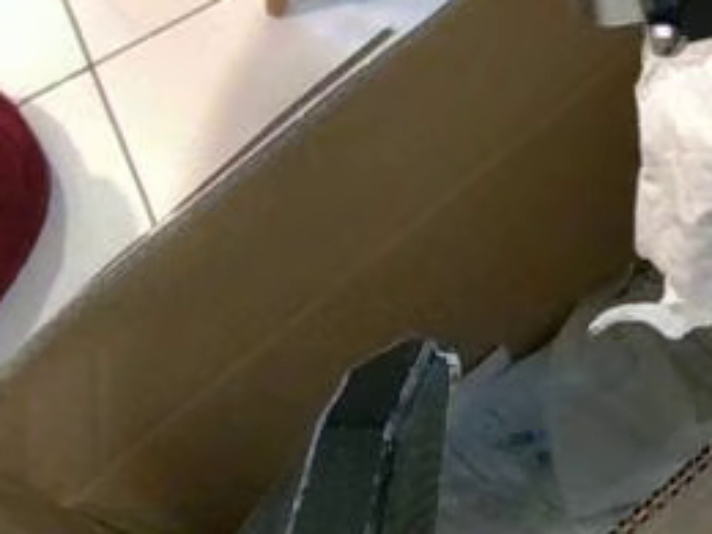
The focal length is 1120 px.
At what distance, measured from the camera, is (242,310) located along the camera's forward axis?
0.47 m

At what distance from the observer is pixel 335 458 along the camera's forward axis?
0.274 feet

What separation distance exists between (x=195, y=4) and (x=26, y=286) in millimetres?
282

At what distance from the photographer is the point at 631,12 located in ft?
0.54

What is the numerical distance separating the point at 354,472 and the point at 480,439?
532 millimetres

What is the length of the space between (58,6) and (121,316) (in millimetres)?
697

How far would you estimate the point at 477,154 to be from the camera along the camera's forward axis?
0.49 metres

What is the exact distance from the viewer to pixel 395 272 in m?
0.52

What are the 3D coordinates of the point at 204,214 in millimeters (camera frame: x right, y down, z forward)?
(-54, -19, 426)

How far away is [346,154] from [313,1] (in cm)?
56.2

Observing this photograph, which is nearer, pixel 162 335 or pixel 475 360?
pixel 162 335

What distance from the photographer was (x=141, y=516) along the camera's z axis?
1.721 ft

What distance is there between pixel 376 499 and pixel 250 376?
0.43 metres

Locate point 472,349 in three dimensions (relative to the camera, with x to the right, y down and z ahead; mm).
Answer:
(64, 45, 613)

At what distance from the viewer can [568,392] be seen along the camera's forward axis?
0.61 metres

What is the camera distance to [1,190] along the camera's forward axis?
93.2cm

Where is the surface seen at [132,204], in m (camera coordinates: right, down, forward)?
(-0.177, -0.052, 0.952)

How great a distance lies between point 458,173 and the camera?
1.615 feet

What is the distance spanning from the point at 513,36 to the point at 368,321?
15.4 cm

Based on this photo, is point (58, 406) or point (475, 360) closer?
point (58, 406)
